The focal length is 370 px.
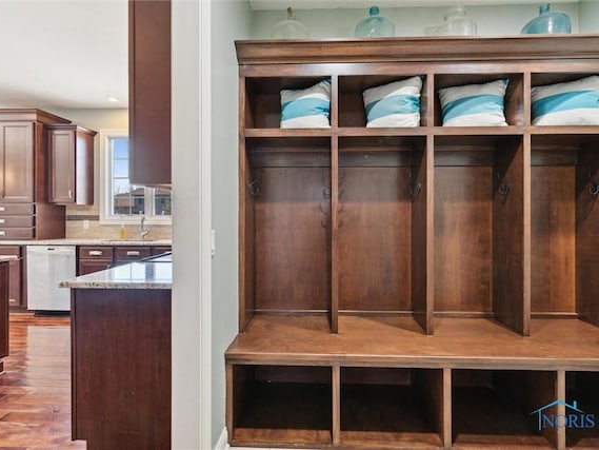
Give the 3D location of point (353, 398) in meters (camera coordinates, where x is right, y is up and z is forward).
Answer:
(0.30, -0.95, 1.99)

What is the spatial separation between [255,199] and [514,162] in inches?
56.7

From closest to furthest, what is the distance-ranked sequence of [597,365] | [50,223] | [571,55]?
[597,365] → [571,55] → [50,223]

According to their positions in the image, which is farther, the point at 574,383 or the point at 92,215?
the point at 92,215

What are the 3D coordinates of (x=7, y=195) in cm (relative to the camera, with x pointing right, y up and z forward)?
(-363, 37, 470)

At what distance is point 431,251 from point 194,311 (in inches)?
45.5

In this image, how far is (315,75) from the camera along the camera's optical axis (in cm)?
188

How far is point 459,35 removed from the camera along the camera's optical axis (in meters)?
1.93

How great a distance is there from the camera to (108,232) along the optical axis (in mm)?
5183

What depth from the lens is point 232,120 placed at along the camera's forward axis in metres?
1.76

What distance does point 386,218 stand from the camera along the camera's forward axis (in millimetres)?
2181

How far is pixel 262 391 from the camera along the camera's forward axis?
2091mm

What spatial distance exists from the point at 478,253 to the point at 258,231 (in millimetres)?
1321

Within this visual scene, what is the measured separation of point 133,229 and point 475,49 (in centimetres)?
468

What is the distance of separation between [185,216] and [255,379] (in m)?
1.26

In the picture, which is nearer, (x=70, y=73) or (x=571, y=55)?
(x=571, y=55)

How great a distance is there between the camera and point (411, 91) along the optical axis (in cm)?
186

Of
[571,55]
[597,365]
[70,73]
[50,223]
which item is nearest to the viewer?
[597,365]

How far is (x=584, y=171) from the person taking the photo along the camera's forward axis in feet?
6.56

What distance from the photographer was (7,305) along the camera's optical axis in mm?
3018

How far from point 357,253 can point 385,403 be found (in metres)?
0.83

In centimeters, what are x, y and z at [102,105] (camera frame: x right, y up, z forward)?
(-267, 162, 508)

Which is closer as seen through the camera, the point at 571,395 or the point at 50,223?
the point at 571,395
